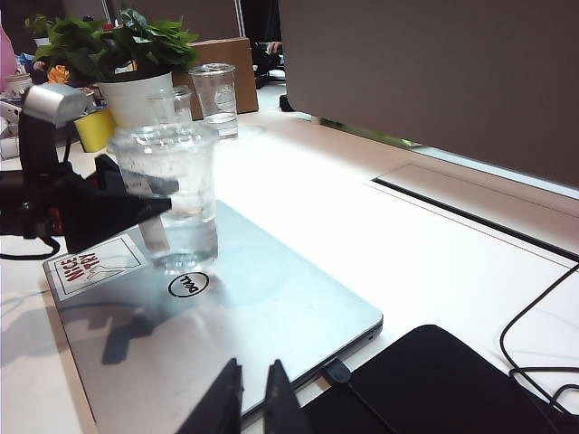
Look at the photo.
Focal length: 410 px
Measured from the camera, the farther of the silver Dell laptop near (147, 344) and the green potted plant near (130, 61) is the green potted plant.
